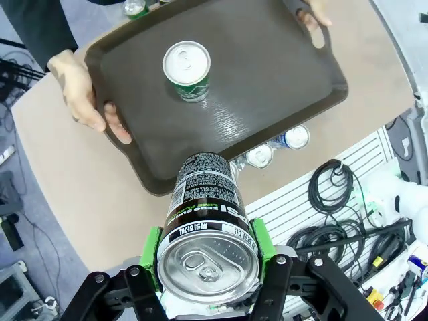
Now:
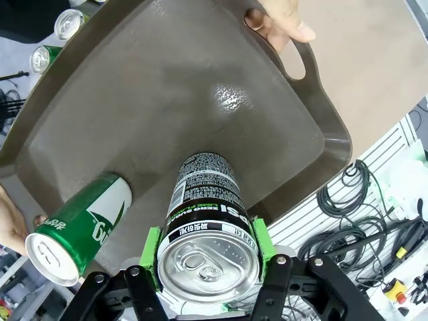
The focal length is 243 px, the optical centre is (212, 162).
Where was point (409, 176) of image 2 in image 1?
[387, 183]
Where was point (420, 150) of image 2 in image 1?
[396, 168]
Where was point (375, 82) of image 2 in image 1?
[364, 94]
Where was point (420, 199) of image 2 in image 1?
[397, 196]
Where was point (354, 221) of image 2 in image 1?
[337, 220]
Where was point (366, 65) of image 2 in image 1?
[358, 81]
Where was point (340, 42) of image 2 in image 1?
[342, 61]
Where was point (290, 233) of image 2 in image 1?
[282, 222]
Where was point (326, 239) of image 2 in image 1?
[312, 232]
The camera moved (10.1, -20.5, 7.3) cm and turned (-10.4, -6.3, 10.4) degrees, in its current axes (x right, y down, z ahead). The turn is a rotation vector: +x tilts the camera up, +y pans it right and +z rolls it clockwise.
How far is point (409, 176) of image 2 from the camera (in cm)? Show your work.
In image 1: (387, 183)
Lens distortion: too large to triangulate
Depth by eye ≈ 53.2 cm
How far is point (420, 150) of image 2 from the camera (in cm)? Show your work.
In image 1: (396, 168)
Lens distortion: too large to triangulate
Depth by eye ≈ 56.9 cm
